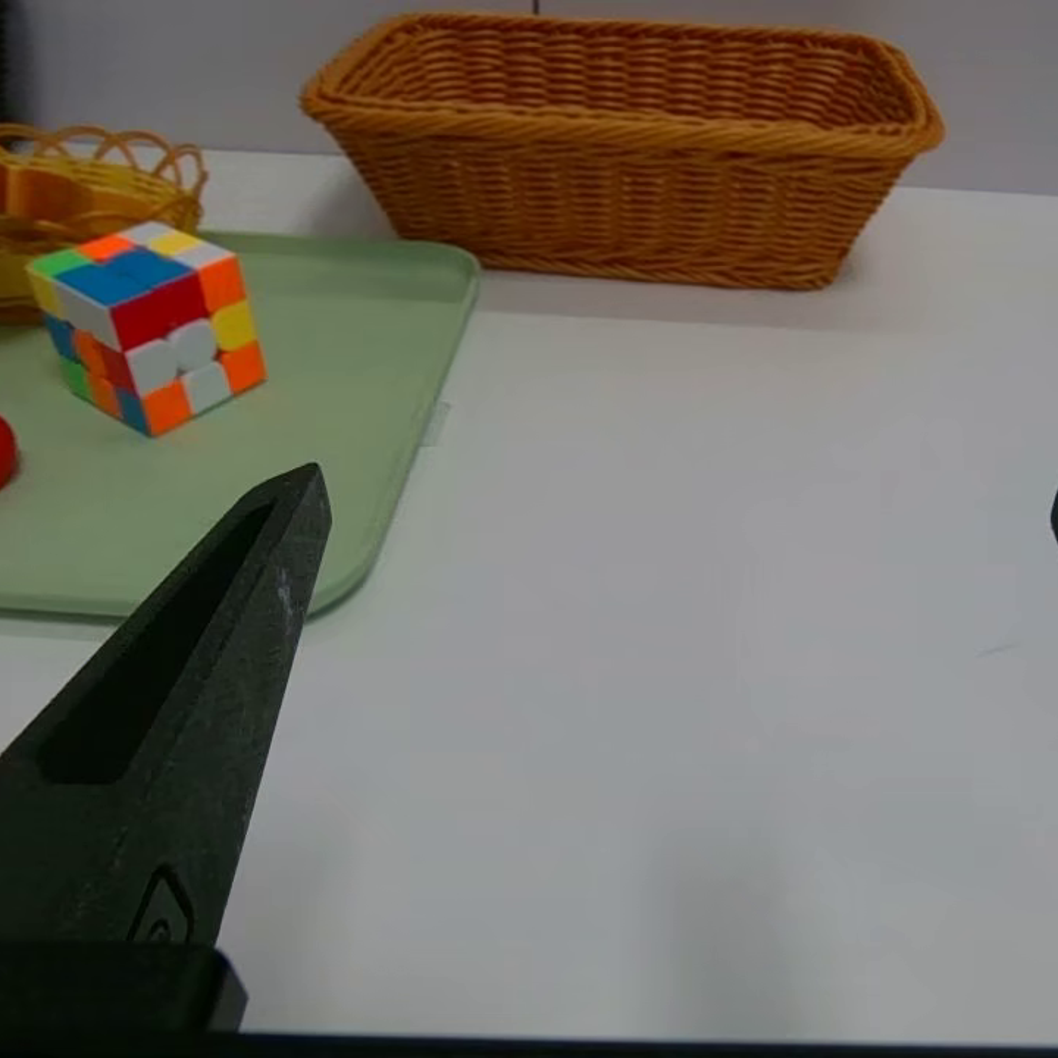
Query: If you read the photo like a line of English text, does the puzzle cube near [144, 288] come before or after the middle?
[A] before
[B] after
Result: A
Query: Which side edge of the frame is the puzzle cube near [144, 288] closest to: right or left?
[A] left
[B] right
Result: A
